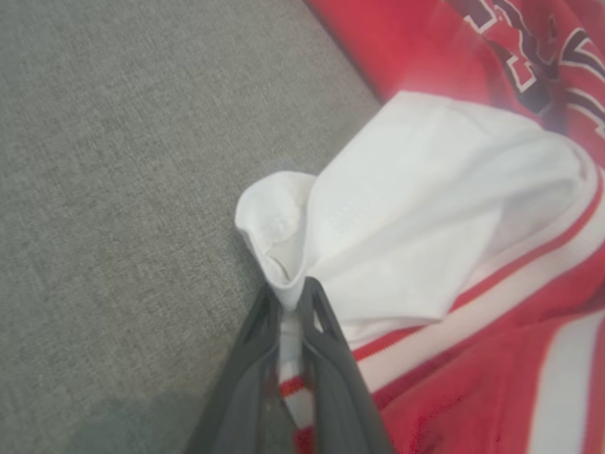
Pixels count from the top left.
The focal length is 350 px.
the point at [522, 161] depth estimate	10.1 cm
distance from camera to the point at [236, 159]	11.7 cm
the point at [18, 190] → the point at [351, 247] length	10.1 cm
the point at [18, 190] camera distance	10.0 cm
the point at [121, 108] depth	11.4 cm
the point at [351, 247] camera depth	9.4 cm
